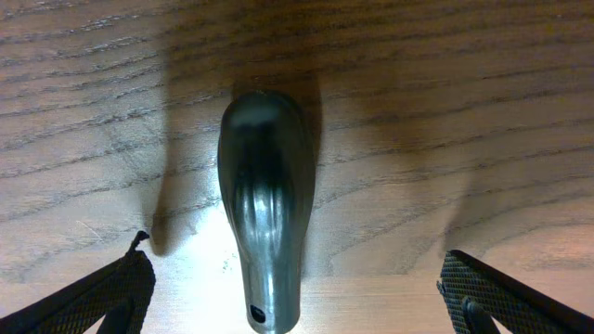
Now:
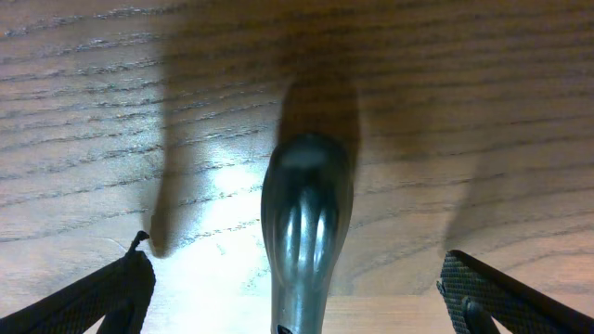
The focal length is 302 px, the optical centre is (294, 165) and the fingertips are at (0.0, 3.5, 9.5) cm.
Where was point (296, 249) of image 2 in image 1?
[253, 218]
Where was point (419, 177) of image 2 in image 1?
[391, 143]
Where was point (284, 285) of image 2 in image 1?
[248, 260]
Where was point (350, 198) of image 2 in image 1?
[311, 162]
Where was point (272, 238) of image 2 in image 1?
[229, 207]
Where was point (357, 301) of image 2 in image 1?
[339, 283]
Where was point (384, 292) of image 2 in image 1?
[366, 272]
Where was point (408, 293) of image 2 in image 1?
[392, 273]
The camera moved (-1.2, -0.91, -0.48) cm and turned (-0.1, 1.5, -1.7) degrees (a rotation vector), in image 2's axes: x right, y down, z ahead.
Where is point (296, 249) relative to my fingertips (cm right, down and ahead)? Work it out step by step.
Same point in image 1: (253, 218)
Lens distortion: small
With the camera's turn undone = (253, 218) rotated by (0.1, -1.5, 1.7) degrees = (243, 216)
Shift in x = 243 - 296 = -53 px
Pixels from centre = 243 - 294 = -51 px
Depth = (focal length * move right - pixels from centre * move ahead) / shift = (302 * (-1.2) - (-51) * (-0.48)) / (-53) = (-362.4 - 24.48) / (-53) = -386.88 / (-53) = 7.3 cm
Right of the camera = (x - centre x) * depth / focal length = (296 - 294) * 7.3 / 302 = 0.0 cm
Down from the camera = (y - centre y) * depth / focal length = (249 - 165) * 7.3 / 302 = 2.0 cm
From the fingertips = (right, down, depth) - fingertips = (0.0, 2.0, 7.3) - (0.0, 3.5, 9.5) = (0.0, -1.5, -2.2) cm
Between the fingers? no
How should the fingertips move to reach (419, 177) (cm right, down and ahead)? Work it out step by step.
Same point in image 1: (391, 143)
Lens distortion: small
With the camera's turn undone = (391, 143) rotated by (0.1, -1.5, 1.7) degrees = (383, 145)
Shift in x = 383 - 419 = -36 px
Pixels from centre = 383 - 294 = 89 px
Depth = (focal length * move right - pixels from centre * move ahead) / shift = (302 * (-1.2) - 89 * (-0.48)) / (-36) = (-362.4 - (-42.72)) / (-36) = -319.68 / (-36) = 8.9 cm
Right of the camera = (x - centre x) * depth / focal length = (419 - 294) * 8.9 / 302 = 3.7 cm
Down from the camera = (y - centre y) * depth / focal length = (177 - 165) * 8.9 / 302 = 0.4 cm
From the fingertips = (right, down, depth) - fingertips = (3.7, 0.4, 8.9) - (0.0, 3.5, 9.5) = (3.7, -3.1, -0.6) cm
Between the fingers? no
